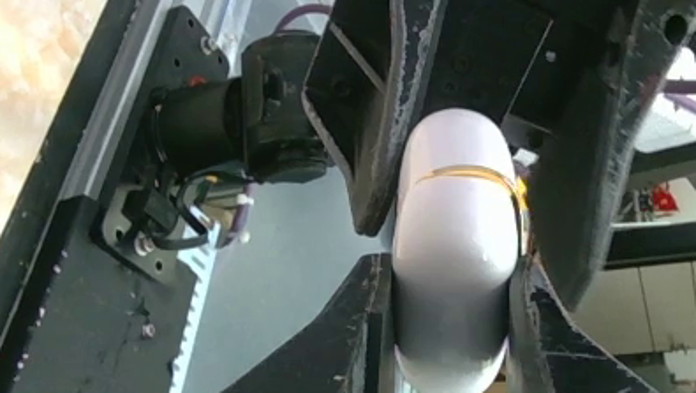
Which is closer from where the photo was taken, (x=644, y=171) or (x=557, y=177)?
(x=557, y=177)

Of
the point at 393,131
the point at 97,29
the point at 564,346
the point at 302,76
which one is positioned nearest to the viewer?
the point at 564,346

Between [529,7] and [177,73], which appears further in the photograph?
[177,73]

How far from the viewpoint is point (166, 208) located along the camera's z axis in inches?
20.20

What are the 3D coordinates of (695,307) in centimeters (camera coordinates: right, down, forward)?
(201.8, 64.9, 422.0)

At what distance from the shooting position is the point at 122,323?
18.82 inches

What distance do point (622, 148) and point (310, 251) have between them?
0.562m

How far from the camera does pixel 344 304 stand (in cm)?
11.7

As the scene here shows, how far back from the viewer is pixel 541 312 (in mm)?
111

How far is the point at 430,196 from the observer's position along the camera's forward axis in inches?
5.20

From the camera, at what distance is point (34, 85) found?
0.447m

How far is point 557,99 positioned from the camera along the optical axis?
229 mm

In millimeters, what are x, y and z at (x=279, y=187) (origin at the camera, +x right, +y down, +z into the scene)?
(-58, -8, 685)

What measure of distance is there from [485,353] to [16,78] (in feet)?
1.226

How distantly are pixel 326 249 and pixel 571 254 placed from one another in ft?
1.937

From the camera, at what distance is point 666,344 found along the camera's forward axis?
4492 mm

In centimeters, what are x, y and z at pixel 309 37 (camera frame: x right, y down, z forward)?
(-2.2, -9.6, 46.4)

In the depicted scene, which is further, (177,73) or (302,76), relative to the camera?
(177,73)

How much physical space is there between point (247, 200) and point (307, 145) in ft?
0.578

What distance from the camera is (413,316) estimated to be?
0.440 ft

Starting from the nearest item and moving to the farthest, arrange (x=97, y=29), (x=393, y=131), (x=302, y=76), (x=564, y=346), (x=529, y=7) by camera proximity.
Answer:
(x=564, y=346)
(x=393, y=131)
(x=529, y=7)
(x=302, y=76)
(x=97, y=29)

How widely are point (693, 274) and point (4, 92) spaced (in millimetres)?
4240

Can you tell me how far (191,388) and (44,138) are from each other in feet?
0.632
